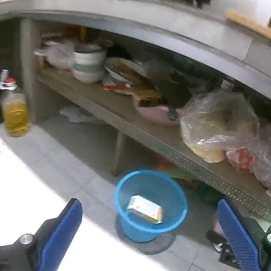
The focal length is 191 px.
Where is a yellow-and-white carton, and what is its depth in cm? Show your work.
Location: (145, 209)
Endpoints: (129, 201), (162, 217)
Size in pixels = sqrt((162 - 129)^2 + (217 - 201)^2) = 37 px
Real size ≈ 14.7 cm
Depth = focal length * real size / size in pixels = 191 * 14.7 / 37 = 75.9 cm
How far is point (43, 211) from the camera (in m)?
0.254
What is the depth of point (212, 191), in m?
0.885
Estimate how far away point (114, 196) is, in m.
0.845
